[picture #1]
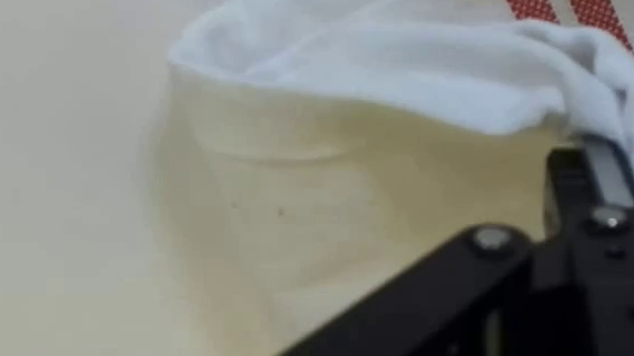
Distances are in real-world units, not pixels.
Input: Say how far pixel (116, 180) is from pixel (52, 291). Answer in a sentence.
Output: The vector from pixel (116, 180) to pixel (52, 291) has a length of 4.4 cm.
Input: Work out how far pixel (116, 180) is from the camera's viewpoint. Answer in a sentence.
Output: The depth of pixel (116, 180) is 25.1 cm.
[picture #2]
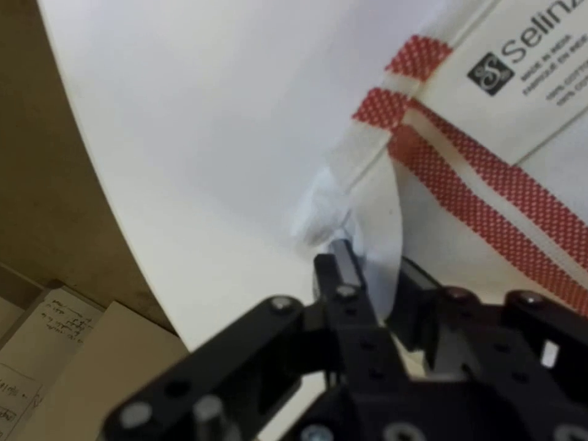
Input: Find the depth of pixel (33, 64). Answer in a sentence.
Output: Pixel (33, 64) sits 101.9 cm from the camera.
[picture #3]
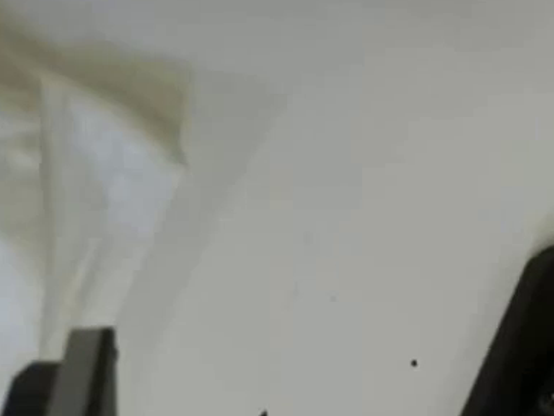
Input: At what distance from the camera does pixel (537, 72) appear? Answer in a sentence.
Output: From where the picture was taken, pixel (537, 72) is about 28.3 cm away.
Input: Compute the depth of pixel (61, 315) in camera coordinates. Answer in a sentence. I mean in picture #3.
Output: Looking through the camera, pixel (61, 315) is about 24.8 cm away.
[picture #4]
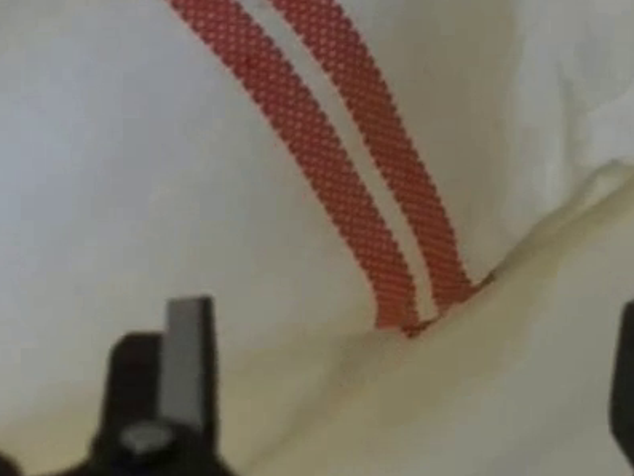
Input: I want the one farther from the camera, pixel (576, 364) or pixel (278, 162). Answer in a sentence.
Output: Of pixel (576, 364) and pixel (278, 162), the one farther from the camera is pixel (576, 364).
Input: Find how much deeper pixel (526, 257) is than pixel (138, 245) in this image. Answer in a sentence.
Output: The depth of pixel (526, 257) minus the depth of pixel (138, 245) comes out to 4.4 cm.
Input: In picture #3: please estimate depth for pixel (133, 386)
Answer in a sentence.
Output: Seen from the camera, pixel (133, 386) lies at a depth of 25.8 cm.
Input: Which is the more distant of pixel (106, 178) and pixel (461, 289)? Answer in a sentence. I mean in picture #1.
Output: Between pixel (106, 178) and pixel (461, 289), the greater distance from the camera belongs to pixel (106, 178).
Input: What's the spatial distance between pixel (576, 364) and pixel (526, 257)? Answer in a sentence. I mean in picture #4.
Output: Pixel (576, 364) and pixel (526, 257) sit about 3.9 cm from each other.
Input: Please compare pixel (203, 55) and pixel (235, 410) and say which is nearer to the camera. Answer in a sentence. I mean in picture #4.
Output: Looking at pixel (203, 55) and pixel (235, 410), the camera sits closer to pixel (203, 55).
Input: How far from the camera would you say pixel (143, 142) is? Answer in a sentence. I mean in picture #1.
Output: Pixel (143, 142) is at a depth of 24.5 cm.
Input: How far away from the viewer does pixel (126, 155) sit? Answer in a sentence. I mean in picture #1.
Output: Relative to the camera, pixel (126, 155) sits at a depth of 24.7 cm.
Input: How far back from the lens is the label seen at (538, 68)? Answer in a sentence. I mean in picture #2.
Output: Along the camera's viewing axis, the label seen at (538, 68) is 12.1 cm out.
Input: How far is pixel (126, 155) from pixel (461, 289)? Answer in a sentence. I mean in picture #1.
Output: Taking depth into account, pixel (126, 155) and pixel (461, 289) are 15.7 cm apart.
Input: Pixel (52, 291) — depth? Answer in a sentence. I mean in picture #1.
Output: Looking through the camera, pixel (52, 291) is about 27.1 cm away.
